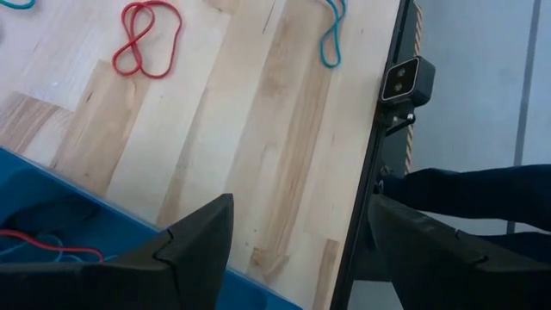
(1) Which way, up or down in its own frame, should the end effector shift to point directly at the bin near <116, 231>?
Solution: Down
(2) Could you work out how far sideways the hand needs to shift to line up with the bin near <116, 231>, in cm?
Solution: 13.9cm left
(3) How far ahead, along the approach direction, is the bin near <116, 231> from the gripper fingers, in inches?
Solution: Approximately 3.6in
